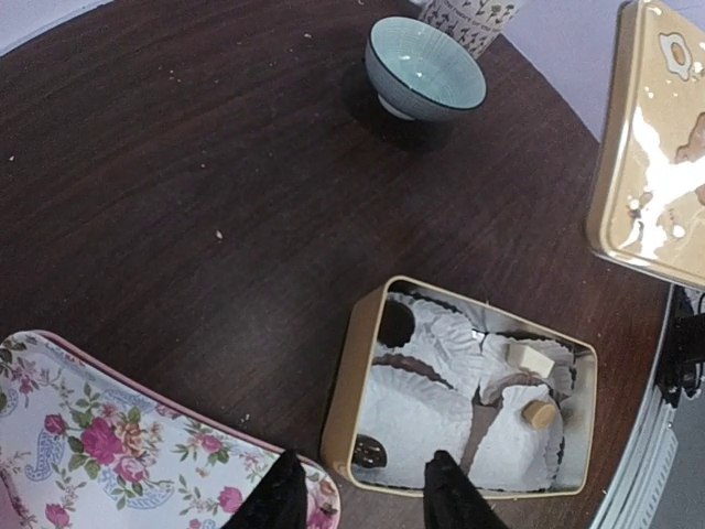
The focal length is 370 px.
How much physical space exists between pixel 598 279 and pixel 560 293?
8.2 cm

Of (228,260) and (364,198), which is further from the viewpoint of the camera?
(364,198)

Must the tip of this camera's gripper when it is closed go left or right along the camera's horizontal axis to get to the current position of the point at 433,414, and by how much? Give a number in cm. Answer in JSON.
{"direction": "right", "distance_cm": 4.6}

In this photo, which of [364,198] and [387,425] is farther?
[364,198]

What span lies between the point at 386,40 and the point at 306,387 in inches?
11.20

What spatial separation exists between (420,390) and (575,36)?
1.895 feet

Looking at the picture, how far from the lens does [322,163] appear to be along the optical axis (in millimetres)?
267

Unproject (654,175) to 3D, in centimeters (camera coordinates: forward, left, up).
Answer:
(11.6, -12.0, 4.1)

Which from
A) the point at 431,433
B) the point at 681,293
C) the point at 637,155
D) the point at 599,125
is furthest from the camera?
the point at 599,125

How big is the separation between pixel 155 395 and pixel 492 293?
0.826ft

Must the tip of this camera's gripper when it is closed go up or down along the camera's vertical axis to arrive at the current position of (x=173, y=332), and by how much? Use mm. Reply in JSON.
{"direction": "up", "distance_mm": 20}

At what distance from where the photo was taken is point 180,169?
22.5 centimetres

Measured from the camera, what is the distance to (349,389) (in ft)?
0.63

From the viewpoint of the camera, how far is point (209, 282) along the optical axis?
0.21m

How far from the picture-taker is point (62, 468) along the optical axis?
139mm

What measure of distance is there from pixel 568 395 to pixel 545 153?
0.28 m

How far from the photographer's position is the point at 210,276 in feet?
0.70

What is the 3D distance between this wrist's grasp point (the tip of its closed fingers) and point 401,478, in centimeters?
14.2

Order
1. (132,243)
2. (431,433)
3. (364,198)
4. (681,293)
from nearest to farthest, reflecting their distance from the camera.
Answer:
(132,243)
(431,433)
(364,198)
(681,293)

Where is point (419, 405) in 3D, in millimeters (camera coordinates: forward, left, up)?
(230, -37, -84)

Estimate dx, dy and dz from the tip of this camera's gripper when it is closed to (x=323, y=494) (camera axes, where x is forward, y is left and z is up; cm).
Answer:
(9.2, 2.3, -7.1)

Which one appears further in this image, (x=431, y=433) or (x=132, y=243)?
(x=431, y=433)

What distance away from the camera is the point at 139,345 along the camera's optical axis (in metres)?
0.18

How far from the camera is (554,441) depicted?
251 millimetres

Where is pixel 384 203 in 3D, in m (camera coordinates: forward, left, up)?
(0.276, -0.017, 0.054)

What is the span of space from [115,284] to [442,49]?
1.082ft

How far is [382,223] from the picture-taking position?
27.0 centimetres
